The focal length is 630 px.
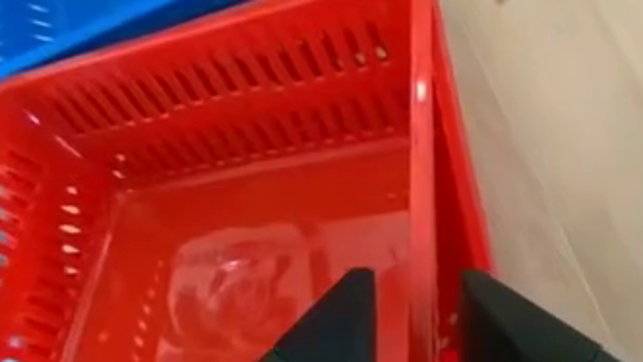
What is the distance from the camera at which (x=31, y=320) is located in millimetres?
204

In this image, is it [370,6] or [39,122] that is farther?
[39,122]

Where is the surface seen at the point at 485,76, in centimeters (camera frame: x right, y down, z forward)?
(9.9, -6.3, 37.6)

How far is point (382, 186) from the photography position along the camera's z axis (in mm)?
202

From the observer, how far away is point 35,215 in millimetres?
211

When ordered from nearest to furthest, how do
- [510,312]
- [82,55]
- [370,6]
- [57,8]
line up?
[510,312] < [370,6] < [82,55] < [57,8]

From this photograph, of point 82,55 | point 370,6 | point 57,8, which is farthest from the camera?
point 57,8

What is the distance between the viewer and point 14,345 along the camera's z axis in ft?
0.648

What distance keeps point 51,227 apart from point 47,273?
15 millimetres

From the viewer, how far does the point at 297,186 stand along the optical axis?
0.215 meters

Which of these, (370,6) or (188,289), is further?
(188,289)

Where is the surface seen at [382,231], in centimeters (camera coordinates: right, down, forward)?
(1.9, 1.5, 19.3)

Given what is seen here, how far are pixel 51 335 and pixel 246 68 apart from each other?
10.6 cm

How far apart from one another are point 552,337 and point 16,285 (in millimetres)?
177

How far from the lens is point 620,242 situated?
0.344 metres

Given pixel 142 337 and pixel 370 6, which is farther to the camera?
pixel 142 337

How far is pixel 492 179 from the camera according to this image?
37.1 centimetres

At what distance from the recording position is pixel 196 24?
0.603 feet

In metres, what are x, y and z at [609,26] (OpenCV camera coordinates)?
(0.165, -0.089, 0.351)

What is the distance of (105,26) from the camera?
0.204 meters

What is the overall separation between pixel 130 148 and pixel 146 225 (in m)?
0.028

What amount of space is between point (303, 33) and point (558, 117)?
0.230 m

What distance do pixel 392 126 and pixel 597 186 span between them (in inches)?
7.80
